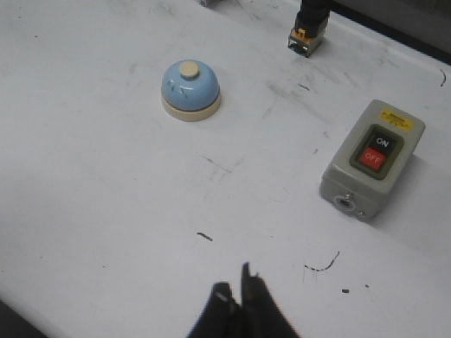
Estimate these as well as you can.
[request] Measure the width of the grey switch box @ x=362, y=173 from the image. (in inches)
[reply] I'd say 2.1 inches.
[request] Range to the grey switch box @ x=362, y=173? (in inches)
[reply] That's 14.3 inches.
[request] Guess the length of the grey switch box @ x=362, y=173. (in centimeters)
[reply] around 10.7 centimeters
